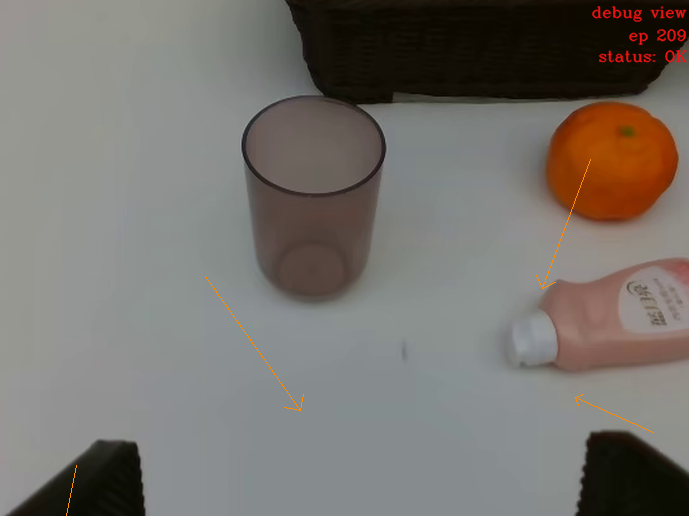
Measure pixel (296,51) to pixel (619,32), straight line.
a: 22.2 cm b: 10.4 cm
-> a
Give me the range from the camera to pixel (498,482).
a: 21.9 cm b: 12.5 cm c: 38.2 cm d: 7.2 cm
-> c
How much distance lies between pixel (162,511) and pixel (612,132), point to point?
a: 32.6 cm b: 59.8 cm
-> a
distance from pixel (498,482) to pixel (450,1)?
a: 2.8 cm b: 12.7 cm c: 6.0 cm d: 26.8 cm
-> d
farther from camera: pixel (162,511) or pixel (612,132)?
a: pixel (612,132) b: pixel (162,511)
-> a
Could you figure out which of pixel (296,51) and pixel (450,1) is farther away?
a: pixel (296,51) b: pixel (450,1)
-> a
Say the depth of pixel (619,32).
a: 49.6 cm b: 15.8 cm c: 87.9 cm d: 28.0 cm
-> a
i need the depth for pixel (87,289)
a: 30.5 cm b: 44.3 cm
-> b
